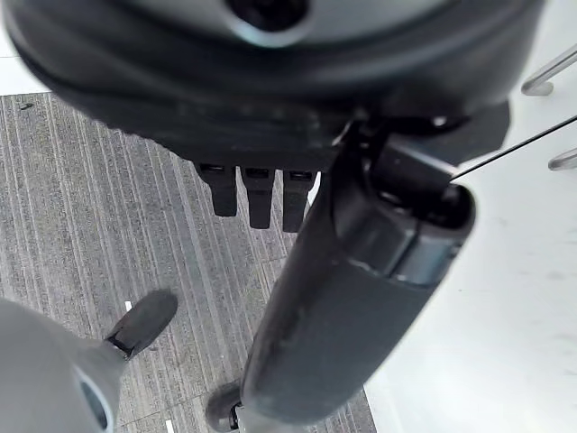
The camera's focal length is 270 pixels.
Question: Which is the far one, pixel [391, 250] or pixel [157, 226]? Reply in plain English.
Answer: Comparing pixel [157, 226] and pixel [391, 250], the more distant object is pixel [157, 226].

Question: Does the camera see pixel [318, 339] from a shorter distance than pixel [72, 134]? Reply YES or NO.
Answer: YES.

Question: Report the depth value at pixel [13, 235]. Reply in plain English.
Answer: Seen from the camera, pixel [13, 235] lies at a depth of 19.2 inches.

